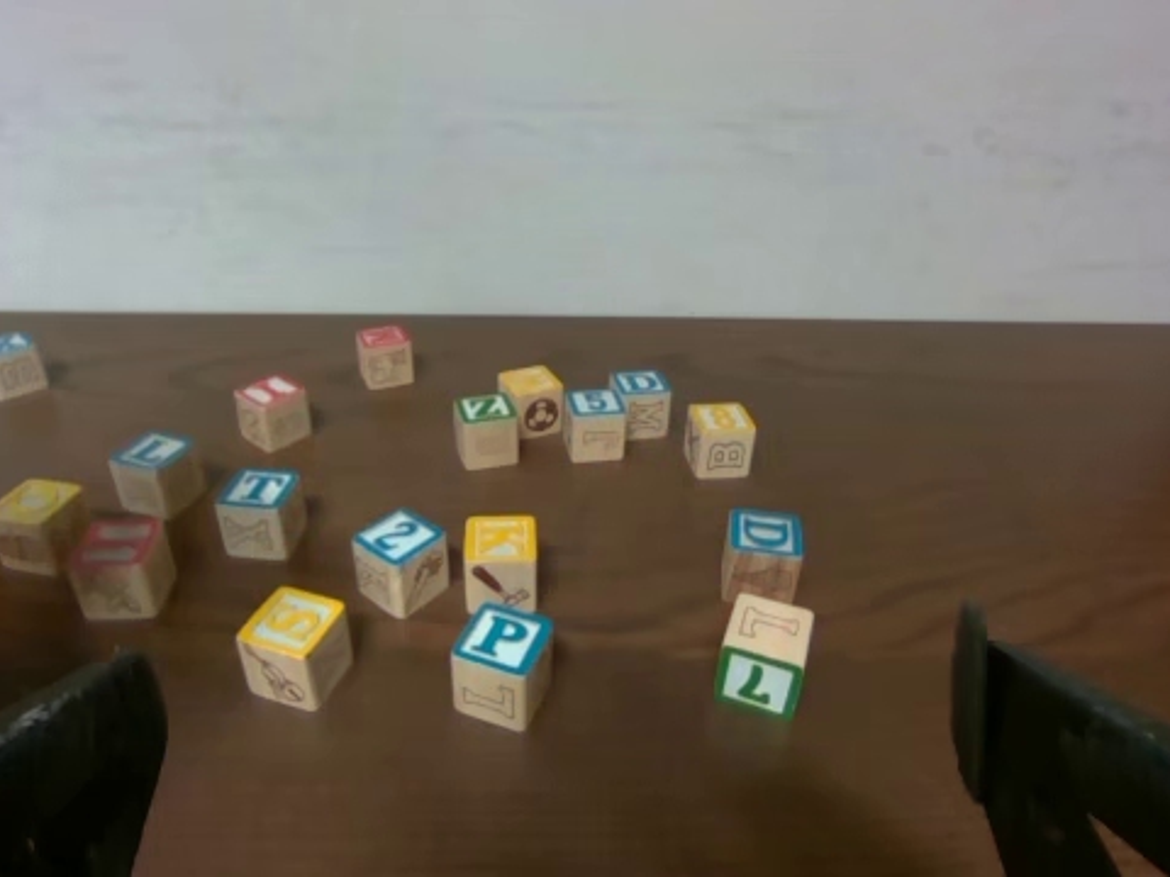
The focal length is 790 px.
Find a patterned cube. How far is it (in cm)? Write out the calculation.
Location: (398, 546)
Edges: (362, 588), (443, 534)
Apparent size = √((443 - 362)² + (588 - 534)²) = 97 px
Actual size ≈ 4.4 cm
Distance from the camera = focal length · actual size / apparent size = 790 · 4.4 / 97 = 35.8 cm
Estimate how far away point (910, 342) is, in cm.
60.4
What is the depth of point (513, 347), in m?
0.578
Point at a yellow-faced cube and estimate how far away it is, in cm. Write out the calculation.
Location: (717, 437)
Edges: (720, 403), (720, 476)
Apparent size = 476 - 403 = 73 px
Actual size ≈ 4.0 cm
Distance from the camera = focal length · actual size / apparent size = 790 · 4.0 / 73 = 43.3 cm
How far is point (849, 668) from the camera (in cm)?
32.4
